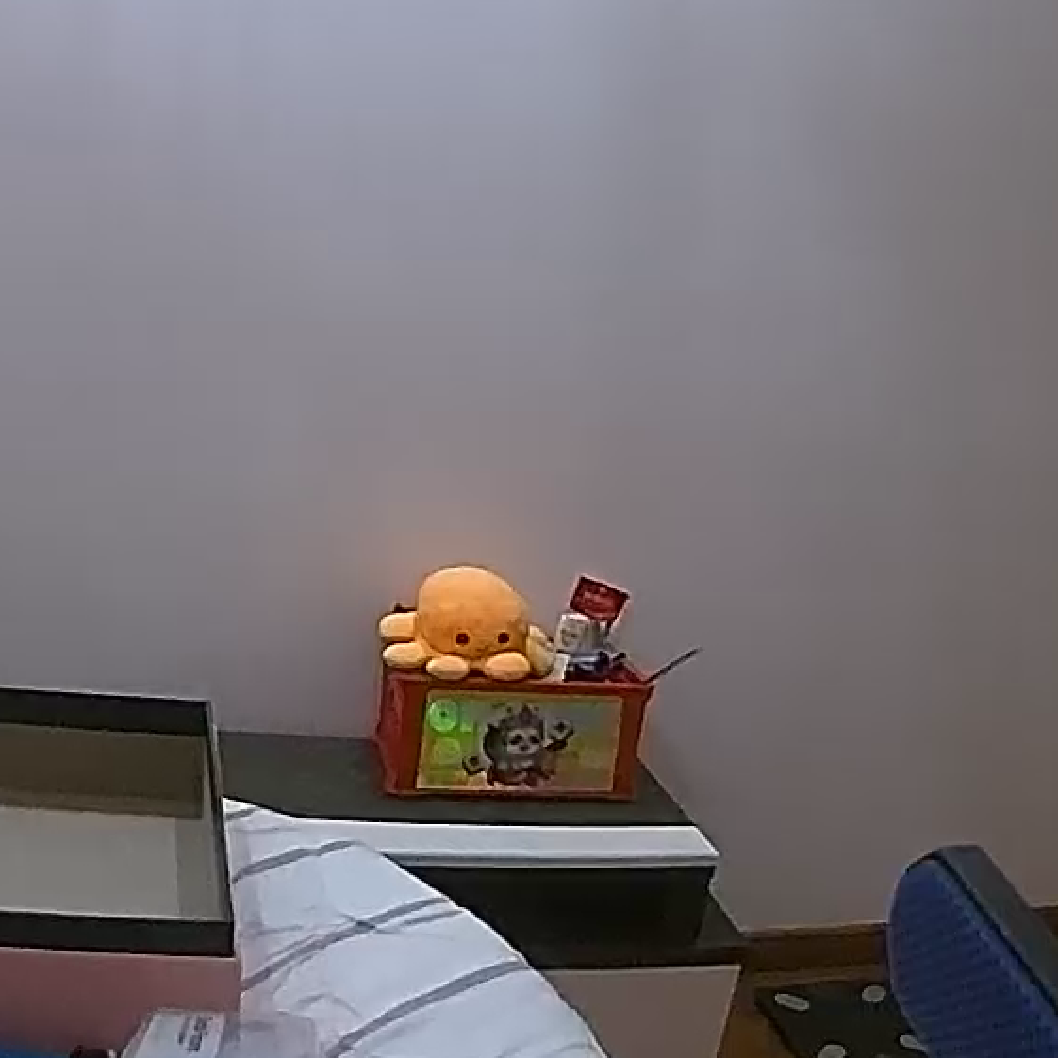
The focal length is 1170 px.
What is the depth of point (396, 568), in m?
1.595
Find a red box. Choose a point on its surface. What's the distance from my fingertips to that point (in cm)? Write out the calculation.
Where the fingertips would meet: pixel (406, 848), depth ~ 12.9 cm
Red box: pixel (476, 736), depth ~ 141.7 cm
Ahead = object depth - fingertip depth = 141.7 - 12.9 = 128.8 cm
Right of the fingertips ~ 9.7 cm
Down from the fingertips ~ 22.0 cm
Distance = sqrt(ahead**2 + right**2 + down**2) = sqrt(128.8**2 + 9.7**2 + 22.0**2) = 131.0 cm
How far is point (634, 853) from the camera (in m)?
1.297
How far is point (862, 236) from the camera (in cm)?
159.9
